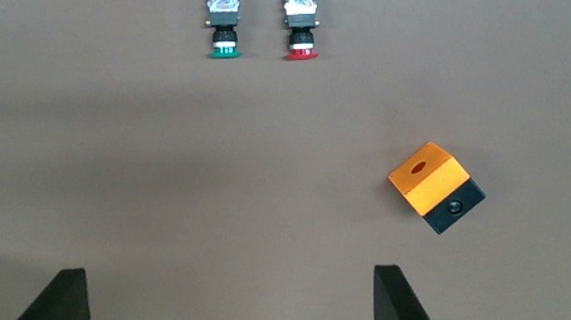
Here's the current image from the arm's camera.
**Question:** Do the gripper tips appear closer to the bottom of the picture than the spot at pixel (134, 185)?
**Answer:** yes

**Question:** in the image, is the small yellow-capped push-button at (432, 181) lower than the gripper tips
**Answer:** no

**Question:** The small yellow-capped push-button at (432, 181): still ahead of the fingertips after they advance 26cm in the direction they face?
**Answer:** yes

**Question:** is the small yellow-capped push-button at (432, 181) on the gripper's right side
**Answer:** yes

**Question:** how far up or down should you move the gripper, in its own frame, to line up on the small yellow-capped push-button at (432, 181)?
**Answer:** down: 7.8cm

